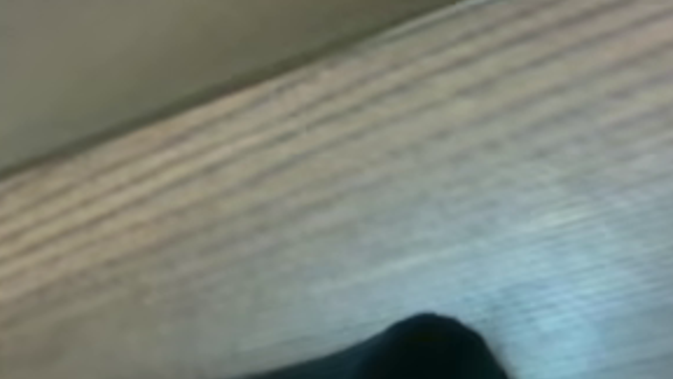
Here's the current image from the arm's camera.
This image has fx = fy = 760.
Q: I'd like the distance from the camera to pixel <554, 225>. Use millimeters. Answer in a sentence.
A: Looking through the camera, pixel <554, 225> is about 249 mm away.
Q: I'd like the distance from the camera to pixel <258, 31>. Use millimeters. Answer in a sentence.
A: Looking through the camera, pixel <258, 31> is about 281 mm away.
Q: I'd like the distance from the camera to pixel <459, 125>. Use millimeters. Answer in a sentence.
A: Looking through the camera, pixel <459, 125> is about 269 mm away.
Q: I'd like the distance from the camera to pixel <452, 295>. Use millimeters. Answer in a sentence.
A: Looking through the camera, pixel <452, 295> is about 252 mm away.
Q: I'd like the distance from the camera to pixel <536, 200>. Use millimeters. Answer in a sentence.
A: Looking through the camera, pixel <536, 200> is about 253 mm away.
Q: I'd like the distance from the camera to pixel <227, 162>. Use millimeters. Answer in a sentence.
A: Looking through the camera, pixel <227, 162> is about 293 mm away.
